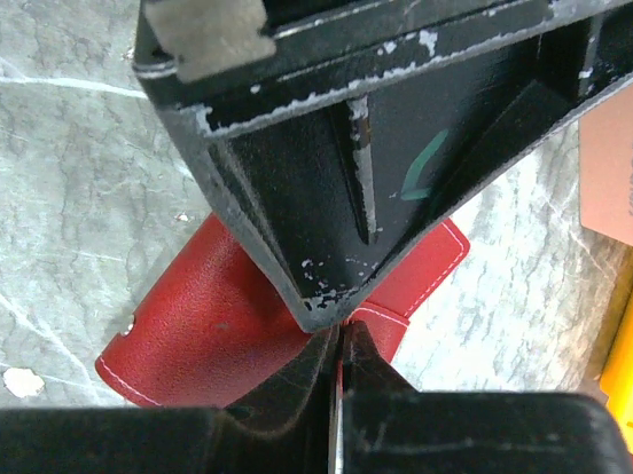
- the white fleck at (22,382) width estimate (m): 0.011
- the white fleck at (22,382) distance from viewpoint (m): 0.134
